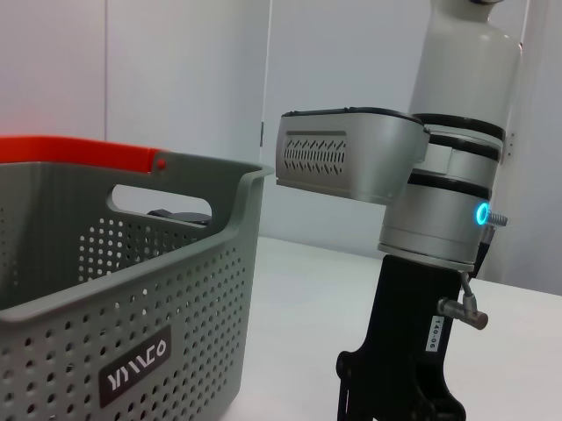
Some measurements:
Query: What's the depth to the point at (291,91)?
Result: ~908 millimeters
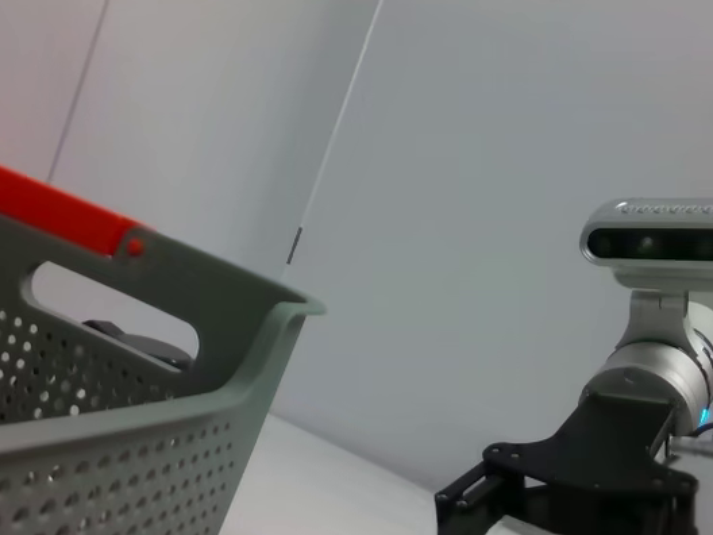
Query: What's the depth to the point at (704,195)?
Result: ~807 millimeters
